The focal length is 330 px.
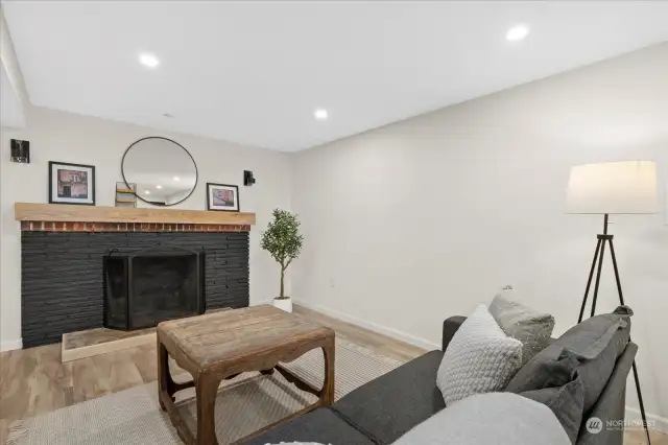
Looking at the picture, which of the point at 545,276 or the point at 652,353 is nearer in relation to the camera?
the point at 652,353

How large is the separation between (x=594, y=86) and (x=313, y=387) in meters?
2.75

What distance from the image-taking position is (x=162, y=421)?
1973mm

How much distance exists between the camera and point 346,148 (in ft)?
13.4

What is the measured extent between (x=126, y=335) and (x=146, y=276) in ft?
2.12

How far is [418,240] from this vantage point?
324cm

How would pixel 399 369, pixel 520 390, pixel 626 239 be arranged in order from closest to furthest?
pixel 520 390 → pixel 399 369 → pixel 626 239

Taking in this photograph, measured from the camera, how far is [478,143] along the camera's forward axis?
9.20ft

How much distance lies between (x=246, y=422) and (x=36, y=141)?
324 cm

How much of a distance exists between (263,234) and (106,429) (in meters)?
2.85

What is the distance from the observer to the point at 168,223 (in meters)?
3.68

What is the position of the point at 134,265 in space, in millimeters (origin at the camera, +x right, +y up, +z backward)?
(-2115, -458, -3449)

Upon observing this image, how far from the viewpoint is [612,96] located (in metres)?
2.11

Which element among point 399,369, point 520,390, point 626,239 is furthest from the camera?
point 626,239

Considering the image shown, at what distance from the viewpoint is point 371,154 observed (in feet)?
12.3

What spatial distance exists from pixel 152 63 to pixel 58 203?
1958 mm

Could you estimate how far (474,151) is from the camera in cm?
283

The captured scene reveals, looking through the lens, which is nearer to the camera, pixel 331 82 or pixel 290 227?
pixel 331 82

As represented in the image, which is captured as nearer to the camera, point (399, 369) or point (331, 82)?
point (399, 369)

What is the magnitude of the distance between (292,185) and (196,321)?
122 inches

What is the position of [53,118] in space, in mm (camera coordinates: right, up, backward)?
(-2735, 1014, -3182)

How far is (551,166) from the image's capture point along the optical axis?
7.74 feet

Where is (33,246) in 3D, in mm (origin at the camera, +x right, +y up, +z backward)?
(-2821, -221, -3064)
